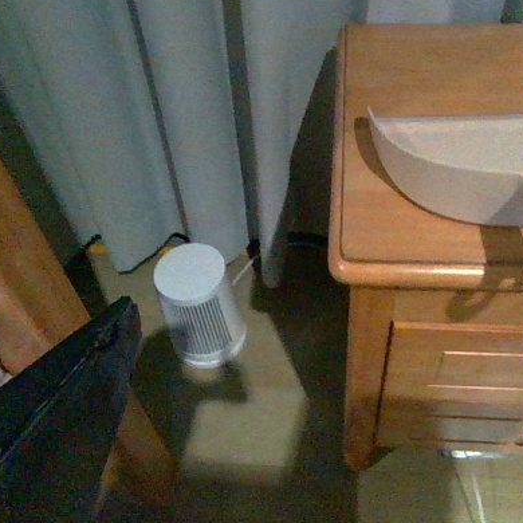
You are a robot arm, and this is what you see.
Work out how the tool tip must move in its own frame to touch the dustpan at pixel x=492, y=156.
It's 16.2 centimetres right, 13.1 centimetres down and 36.3 centimetres forward.
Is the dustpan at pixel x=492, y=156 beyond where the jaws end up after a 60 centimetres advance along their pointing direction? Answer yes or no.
No
